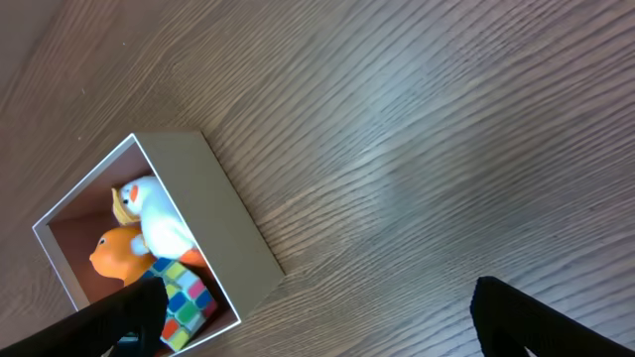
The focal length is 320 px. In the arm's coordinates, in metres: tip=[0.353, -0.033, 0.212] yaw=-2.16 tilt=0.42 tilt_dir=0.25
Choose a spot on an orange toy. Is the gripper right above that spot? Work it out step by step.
Orange toy: pixel (117, 263)
Where the gripper would land: (390, 180)
Gap right in the image ~ -0.287 m
Gap up in the image ~ -0.100 m
Image right, in the arm's axes = (cos(yaw), sin(yaw)) = (cos(-2.16), sin(-2.16)) = (-0.556, -0.831)
Image up, in the arm's axes = (-sin(yaw), cos(yaw)) = (0.831, -0.556)
Move = gap right * image right + gap up * image up = -0.287 * (-0.556, -0.831) + (-0.100) * (0.831, -0.556) = (0.076, 0.294) m
Goal = tip + move = (0.353, -0.033) + (0.076, 0.294) = (0.429, 0.261) m
Length of the move = sqrt(0.076**2 + 0.294**2) = 0.304 m
Lined up (within 0.02 m)? 0.304 >= 0.02, so no
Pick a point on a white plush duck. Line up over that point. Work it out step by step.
White plush duck: pixel (142, 199)
Where the gripper would land: (390, 180)
Gap right in the image ~ -0.235 m
Gap up in the image ~ -0.022 m
Image right, in the arm's axes = (cos(yaw), sin(yaw)) = (cos(-2.16), sin(-2.16)) = (-0.556, -0.831)
Image up, in the arm's axes = (-sin(yaw), cos(yaw)) = (0.831, -0.556)
Move = gap right * image right + gap up * image up = -0.235 * (-0.556, -0.831) + (-0.022) * (0.831, -0.556) = (0.112, 0.208) m
Goal = tip + move = (0.353, -0.033) + (0.112, 0.208) = (0.465, 0.175) m
Length of the move = sqrt(0.112**2 + 0.208**2) = 0.236 m
Lined up before moving (within 0.02 m)? 0.236 >= 0.02, so no
